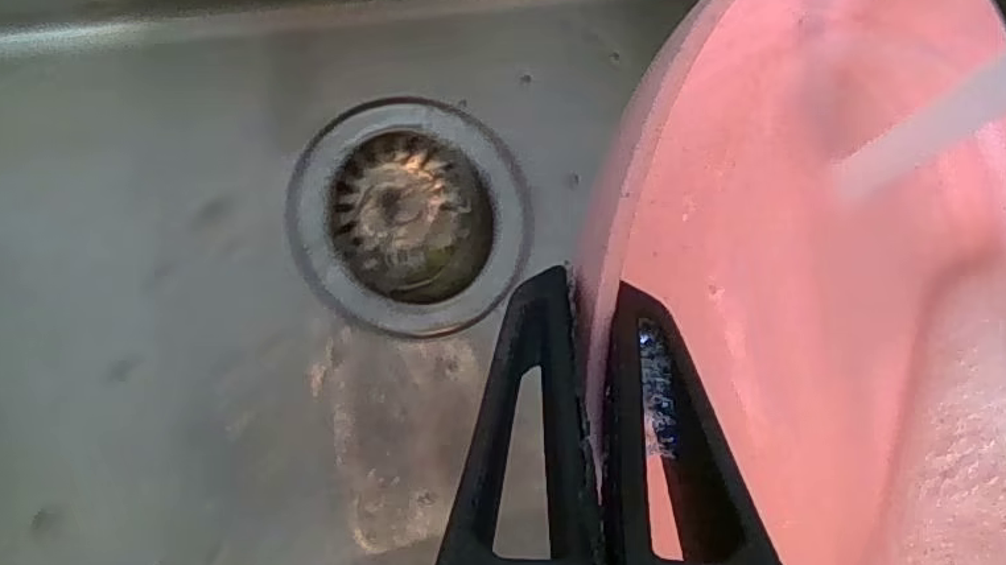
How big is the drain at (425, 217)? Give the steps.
Real size ≈ 12.0 cm
Opposite edges: (289, 217), (527, 217)
Size in the image = 527 - 289 = 238 px
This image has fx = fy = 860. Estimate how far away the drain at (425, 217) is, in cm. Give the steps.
Depth = focal length · real size / size in the image = 860 · 12.0 / 238 = 43.4 cm
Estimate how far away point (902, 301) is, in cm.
22.1
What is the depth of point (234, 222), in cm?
40.0
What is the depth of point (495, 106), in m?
0.443
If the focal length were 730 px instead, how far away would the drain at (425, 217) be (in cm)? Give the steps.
Depth = focal length · real size / size in the image = 730 · 12.0 / 238 = 36.8 cm
